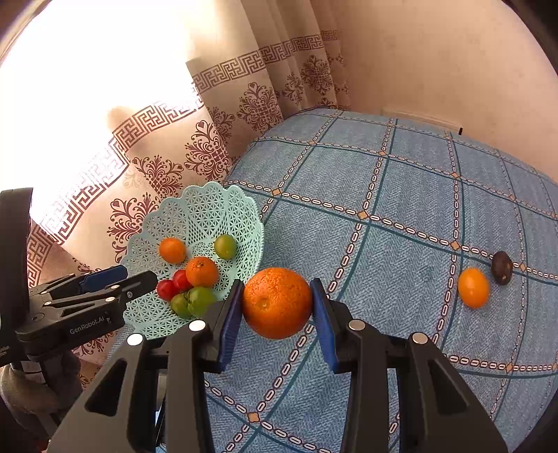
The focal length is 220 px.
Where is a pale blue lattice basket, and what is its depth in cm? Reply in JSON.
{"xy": [208, 211], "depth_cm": 29.5}
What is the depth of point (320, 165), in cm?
31.6
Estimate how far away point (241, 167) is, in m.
0.363
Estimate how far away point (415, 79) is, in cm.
61.5
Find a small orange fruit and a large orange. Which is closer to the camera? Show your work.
Small orange fruit: pixel (202, 273), depth ≈ 22.7 cm
Large orange: pixel (278, 296), depth ≈ 9.8 cm
Depths: 9.8 < 22.7
Closer to the camera: large orange
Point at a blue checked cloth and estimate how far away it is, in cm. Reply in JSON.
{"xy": [376, 206], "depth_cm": 24.8}
